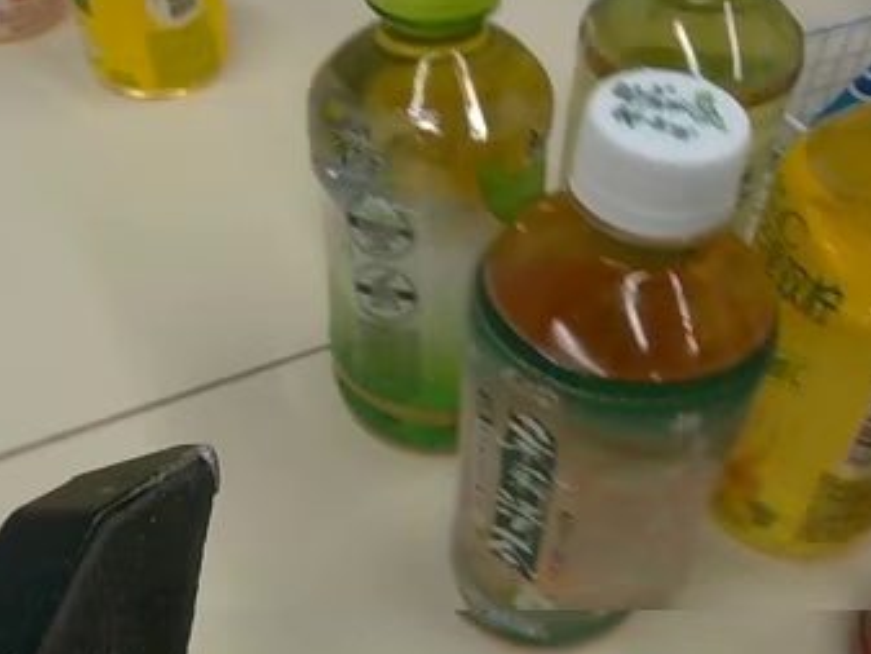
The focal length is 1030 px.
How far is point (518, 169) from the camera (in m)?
0.251
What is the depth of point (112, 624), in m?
0.074
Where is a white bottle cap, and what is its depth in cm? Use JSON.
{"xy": [662, 151], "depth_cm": 17.3}
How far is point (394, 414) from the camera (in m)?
0.306
